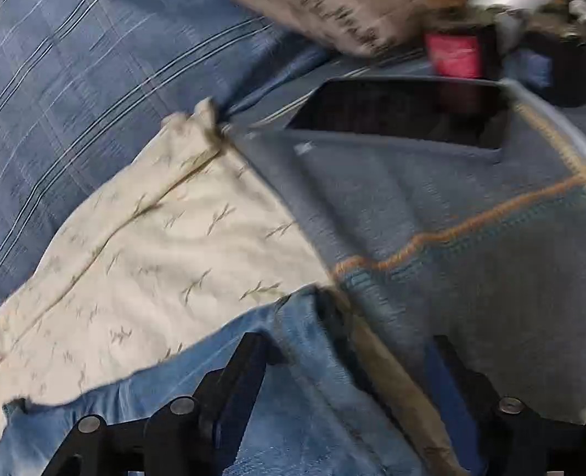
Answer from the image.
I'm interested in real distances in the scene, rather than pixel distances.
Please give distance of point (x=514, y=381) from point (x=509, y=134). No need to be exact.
15 cm
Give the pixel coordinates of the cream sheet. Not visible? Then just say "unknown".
(x=143, y=270)
